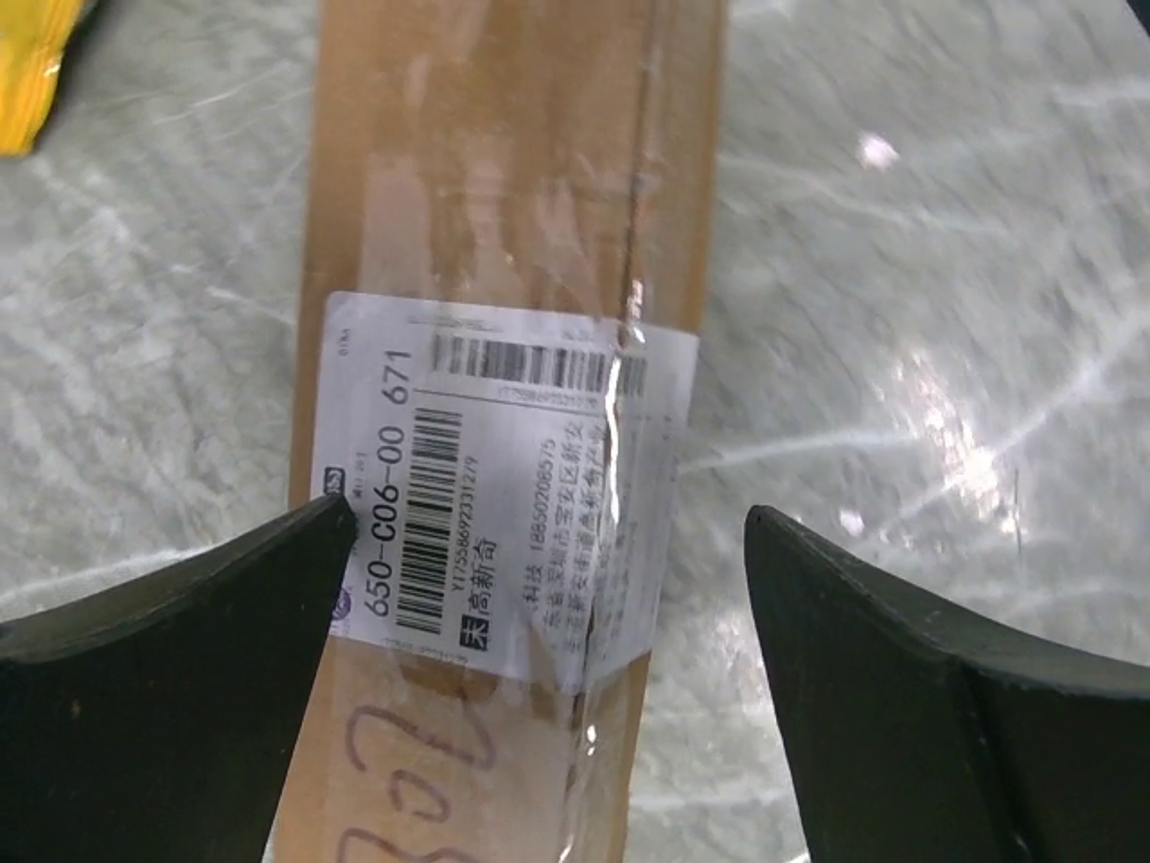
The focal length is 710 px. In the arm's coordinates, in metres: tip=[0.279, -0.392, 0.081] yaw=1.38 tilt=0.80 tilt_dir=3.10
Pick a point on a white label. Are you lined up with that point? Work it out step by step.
White label: pixel (464, 427)
Going straight down, the gripper lands at: (544, 519)
Offset right in the picture ≈ -0.016 m
Offset up in the picture ≈ 0.019 m
Picture right, in the arm's axes = (cos(yaw), sin(yaw)) = (cos(1.38), sin(1.38)) = (0.190, 0.982)
Picture up, in the arm's axes = (-sin(yaw), cos(yaw)) = (-0.982, 0.190)
Move = offset right · picture right + offset up · picture up = -0.016 · (0.190, 0.982) + 0.019 · (-0.982, 0.190) = (-0.022, -0.012) m
Goal = tip + move = (0.279, -0.392) + (-0.022, -0.012) = (0.257, -0.404) m
Distance to move = √((-0.022)² + (-0.012)²) = 0.025 m
Lined up (within 0.02 m)? 0.025 ≥ 0.02, so no
